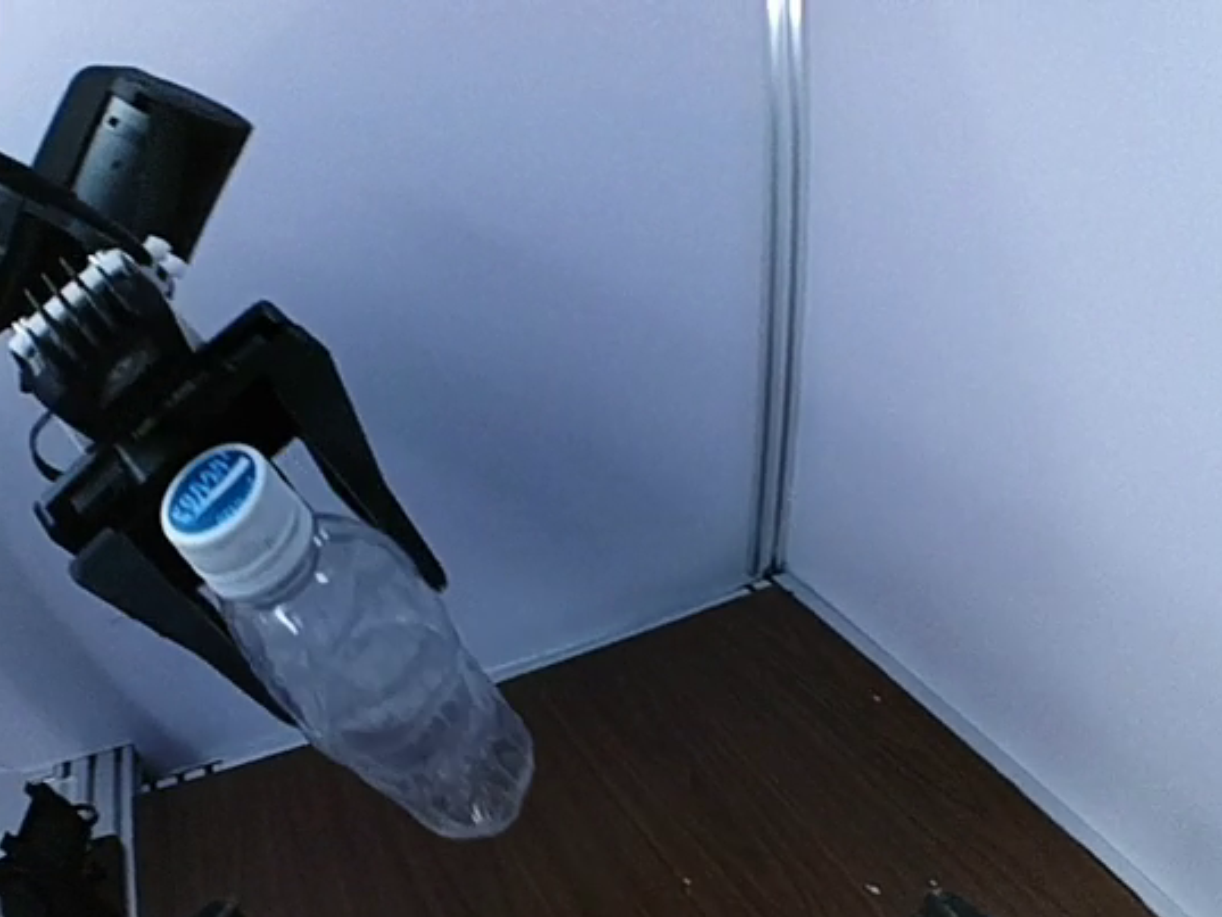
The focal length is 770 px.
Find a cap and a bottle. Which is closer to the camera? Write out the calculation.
Cap: at (233, 517), depth ≈ 15.5 cm
Bottle: at (335, 620), depth ≈ 17.7 cm
Depths: 15.5 < 17.7
Closer: cap
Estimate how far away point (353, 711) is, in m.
0.187
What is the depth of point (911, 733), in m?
0.631
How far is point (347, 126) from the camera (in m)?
0.497
